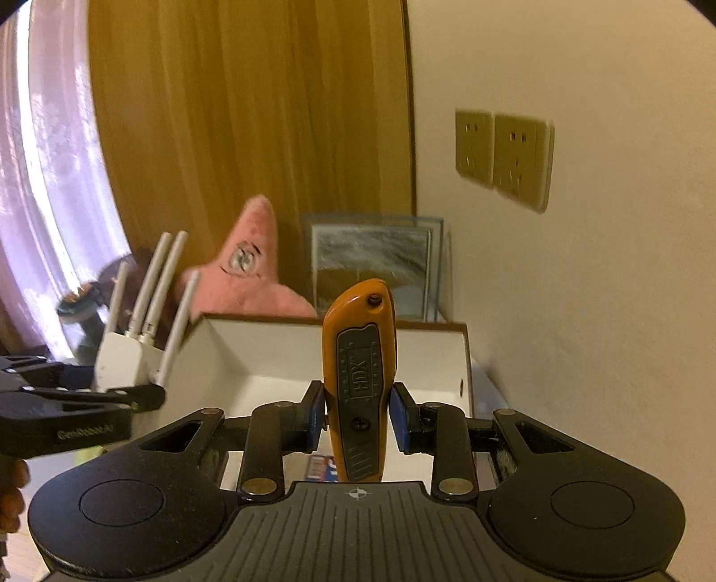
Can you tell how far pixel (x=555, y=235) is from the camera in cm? 26.8 centimetres.
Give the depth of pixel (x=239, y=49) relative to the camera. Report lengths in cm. 35.2 centimetres.
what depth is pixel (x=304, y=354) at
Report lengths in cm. 42.5 centimetres.
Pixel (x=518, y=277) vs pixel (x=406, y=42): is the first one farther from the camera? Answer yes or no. No.
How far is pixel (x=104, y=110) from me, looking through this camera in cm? 33.1 centimetres.
